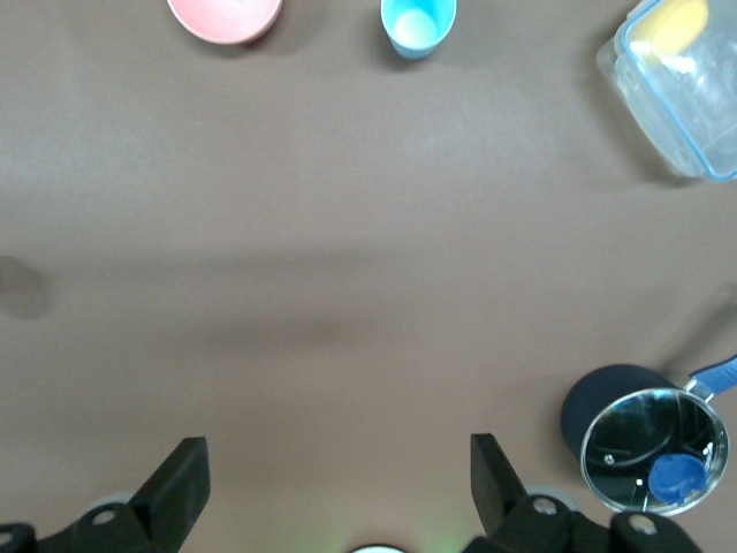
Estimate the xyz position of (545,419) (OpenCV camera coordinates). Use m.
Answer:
(0.243, 0.198, 0.621)

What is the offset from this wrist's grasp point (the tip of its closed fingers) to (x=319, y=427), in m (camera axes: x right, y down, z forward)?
(-0.064, 0.157, 0.481)

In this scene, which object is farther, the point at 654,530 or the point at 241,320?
the point at 241,320

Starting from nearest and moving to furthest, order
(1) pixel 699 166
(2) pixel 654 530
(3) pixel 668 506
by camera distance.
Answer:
(2) pixel 654 530, (1) pixel 699 166, (3) pixel 668 506

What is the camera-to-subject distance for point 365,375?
62.3cm

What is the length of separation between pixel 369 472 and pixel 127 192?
518 millimetres

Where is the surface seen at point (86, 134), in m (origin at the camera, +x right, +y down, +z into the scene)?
(-0.369, -0.187, 0.573)

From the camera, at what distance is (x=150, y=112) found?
1.845 ft

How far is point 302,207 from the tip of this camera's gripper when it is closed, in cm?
44.8

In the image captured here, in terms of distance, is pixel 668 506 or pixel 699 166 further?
pixel 668 506

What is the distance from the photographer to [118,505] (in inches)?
4.29

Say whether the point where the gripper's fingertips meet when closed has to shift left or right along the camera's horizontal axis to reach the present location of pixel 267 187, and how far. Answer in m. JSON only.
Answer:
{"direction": "left", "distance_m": 0.123}

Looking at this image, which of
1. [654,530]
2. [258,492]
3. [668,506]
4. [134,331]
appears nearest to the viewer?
[654,530]

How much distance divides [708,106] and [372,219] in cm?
39.2

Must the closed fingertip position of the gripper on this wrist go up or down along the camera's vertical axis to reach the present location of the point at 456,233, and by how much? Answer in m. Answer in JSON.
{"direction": "up", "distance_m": 0.118}

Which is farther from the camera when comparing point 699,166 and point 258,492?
point 258,492

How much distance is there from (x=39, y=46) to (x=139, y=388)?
468mm

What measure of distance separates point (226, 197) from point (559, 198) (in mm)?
425

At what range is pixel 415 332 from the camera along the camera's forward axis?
60.5 centimetres

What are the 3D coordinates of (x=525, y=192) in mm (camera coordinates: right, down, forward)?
(193, -107, 557)

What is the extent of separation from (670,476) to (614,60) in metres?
0.47

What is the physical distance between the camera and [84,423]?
0.67 meters

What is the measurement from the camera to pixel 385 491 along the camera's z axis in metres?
0.66

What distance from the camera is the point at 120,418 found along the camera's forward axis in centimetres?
66.2

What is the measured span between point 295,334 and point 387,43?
389mm

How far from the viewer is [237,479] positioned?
26.48 inches

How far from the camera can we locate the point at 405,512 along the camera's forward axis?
26.28 inches
